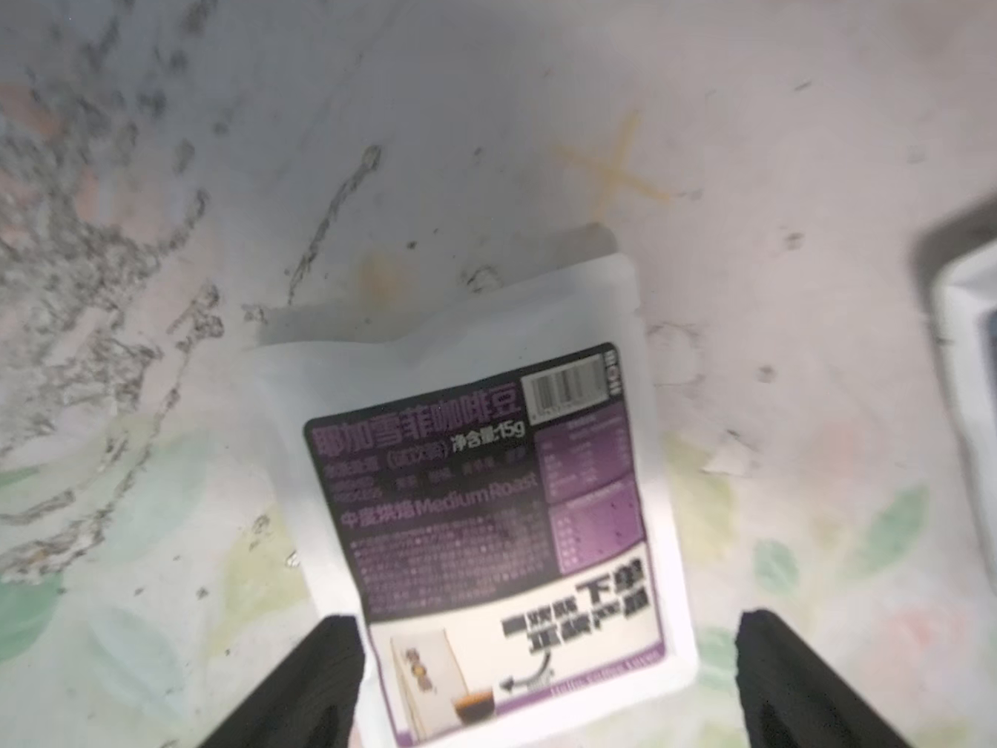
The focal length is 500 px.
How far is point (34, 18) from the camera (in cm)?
10.6
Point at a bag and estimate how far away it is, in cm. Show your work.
Position in the image: (470, 470)
Edges: (303, 569), (664, 473)
Span in pixels = √((664 − 303)² + (569 − 473)²) = 374 px
Real span ≈ 10.3 cm
Distance from the camera = focal length × real span / span in pixels = 500 × 10.3 / 374 = 13.8 cm
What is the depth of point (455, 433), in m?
0.135
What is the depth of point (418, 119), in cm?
12.1
